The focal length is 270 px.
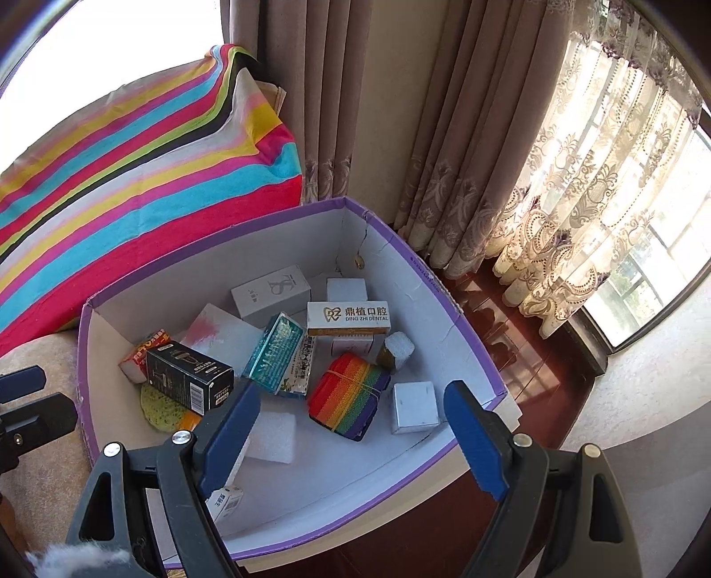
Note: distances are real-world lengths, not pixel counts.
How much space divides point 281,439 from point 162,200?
0.30 metres

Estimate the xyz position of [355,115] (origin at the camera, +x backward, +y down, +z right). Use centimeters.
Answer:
(-52.6, -45.0, 1.2)

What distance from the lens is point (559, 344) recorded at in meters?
0.92

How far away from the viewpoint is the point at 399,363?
26.0 centimetres

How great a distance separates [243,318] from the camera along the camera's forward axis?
0.883 ft

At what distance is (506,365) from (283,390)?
0.92 metres

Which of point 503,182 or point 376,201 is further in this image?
point 376,201

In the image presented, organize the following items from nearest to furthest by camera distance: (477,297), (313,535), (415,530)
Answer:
(313,535) → (415,530) → (477,297)

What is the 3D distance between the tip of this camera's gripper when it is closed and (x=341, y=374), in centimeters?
12.2

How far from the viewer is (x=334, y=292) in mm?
289

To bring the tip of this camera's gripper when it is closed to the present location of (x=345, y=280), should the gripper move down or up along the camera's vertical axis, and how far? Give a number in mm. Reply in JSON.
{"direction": "up", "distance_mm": 66}

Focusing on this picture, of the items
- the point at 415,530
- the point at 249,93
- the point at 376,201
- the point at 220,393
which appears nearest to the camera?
the point at 220,393

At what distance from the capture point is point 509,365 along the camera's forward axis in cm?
88.4

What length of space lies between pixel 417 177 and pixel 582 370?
1.07 metres

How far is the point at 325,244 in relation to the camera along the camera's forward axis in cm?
31.1

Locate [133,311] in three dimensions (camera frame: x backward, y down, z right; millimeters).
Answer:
(-216, 3, -223)

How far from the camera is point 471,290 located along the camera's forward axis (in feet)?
3.42

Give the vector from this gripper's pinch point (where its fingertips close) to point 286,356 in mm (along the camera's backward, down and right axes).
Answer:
(-107, 6, -57)

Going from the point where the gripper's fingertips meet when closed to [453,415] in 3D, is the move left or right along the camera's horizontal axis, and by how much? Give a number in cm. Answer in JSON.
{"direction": "right", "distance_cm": 4.1}

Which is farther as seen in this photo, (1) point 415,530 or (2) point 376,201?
(2) point 376,201

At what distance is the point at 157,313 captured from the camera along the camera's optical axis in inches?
9.51

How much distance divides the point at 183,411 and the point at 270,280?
170 mm

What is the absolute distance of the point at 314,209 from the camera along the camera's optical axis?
10.26 inches

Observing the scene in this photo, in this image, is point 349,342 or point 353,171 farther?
point 353,171

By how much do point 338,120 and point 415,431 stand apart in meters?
0.63

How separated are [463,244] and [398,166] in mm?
342

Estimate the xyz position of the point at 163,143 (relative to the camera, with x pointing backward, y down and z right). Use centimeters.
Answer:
(-34.8, -30.3, -34.3)
